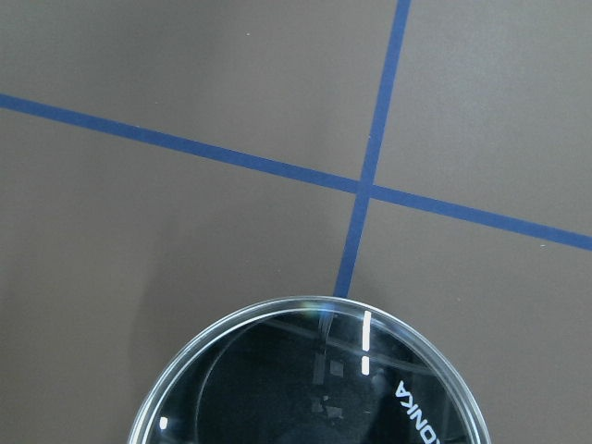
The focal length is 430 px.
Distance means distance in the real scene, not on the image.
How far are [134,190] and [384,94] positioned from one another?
7.68 inches

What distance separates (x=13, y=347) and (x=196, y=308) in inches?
5.00

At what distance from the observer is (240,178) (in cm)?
31.0

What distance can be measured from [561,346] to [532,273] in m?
0.054

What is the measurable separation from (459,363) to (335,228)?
12.6 cm

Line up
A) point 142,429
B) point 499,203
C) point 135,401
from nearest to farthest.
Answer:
point 142,429 → point 135,401 → point 499,203

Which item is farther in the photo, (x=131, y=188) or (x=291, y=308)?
(x=131, y=188)

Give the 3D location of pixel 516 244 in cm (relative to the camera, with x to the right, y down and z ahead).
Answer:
(15.7, 1.5, 30.6)

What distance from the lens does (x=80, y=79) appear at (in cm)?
31.7

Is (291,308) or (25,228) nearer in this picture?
(291,308)

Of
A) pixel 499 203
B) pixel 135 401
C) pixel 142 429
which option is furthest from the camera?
pixel 499 203

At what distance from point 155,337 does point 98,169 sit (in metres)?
0.126

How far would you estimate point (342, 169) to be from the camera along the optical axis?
12.26 inches

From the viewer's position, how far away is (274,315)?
0.815ft

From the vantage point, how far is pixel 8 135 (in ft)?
1.021

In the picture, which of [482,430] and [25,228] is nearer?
[482,430]

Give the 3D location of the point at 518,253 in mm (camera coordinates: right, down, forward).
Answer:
(158, 22, 305)

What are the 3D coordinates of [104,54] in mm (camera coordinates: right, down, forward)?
(-143, -127, 320)

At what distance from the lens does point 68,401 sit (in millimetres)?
288

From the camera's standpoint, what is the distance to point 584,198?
311mm

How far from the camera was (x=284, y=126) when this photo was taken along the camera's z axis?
31.5cm

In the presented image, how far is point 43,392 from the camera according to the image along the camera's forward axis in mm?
288

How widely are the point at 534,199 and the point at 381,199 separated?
111 millimetres
